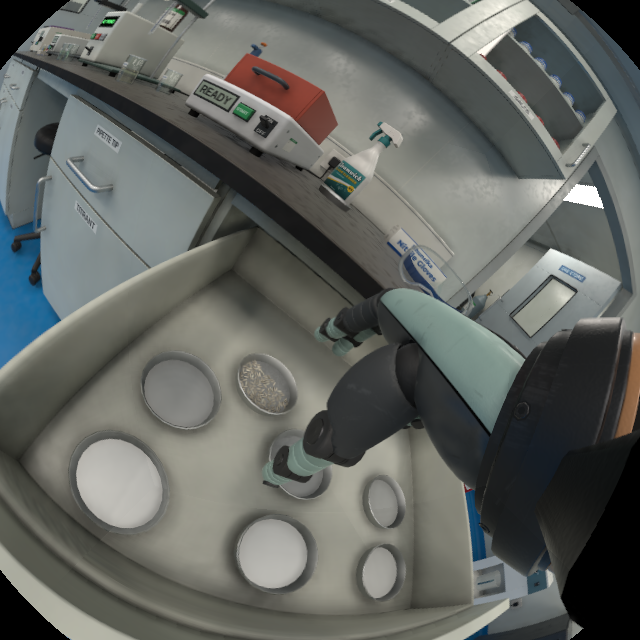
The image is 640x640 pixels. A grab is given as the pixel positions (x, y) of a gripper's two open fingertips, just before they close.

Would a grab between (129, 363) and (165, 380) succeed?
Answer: No

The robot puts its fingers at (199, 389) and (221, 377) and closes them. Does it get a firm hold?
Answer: Yes

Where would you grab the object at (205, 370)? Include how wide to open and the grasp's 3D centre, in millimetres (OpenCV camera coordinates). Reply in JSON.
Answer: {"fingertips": [[201, 404], [225, 417]], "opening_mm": 29, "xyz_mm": [-114, 98, 233]}

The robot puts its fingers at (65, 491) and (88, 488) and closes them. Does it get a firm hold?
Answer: No

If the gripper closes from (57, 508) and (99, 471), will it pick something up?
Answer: No

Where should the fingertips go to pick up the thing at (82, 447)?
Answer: [[145, 474], [172, 464]]

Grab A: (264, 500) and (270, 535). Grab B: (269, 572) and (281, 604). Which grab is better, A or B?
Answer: A

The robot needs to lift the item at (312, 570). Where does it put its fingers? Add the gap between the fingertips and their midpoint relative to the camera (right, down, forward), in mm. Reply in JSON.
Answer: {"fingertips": [[289, 560], [323, 569]], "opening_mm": 46, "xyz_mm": [-13, 254, 162]}

